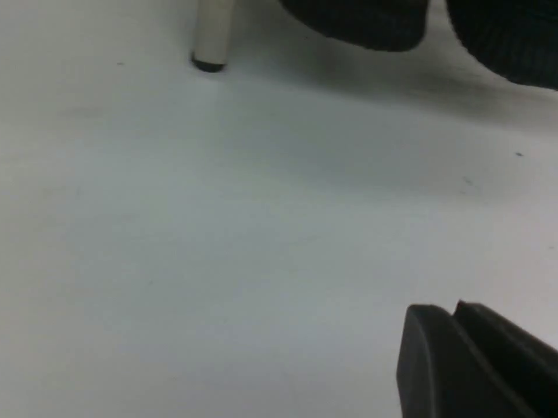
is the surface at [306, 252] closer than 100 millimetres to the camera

no

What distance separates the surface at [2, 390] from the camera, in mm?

188

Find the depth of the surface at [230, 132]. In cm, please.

31.3

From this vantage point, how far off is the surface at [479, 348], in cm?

10.0

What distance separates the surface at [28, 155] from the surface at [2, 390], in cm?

12.1

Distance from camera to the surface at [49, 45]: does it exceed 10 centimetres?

yes

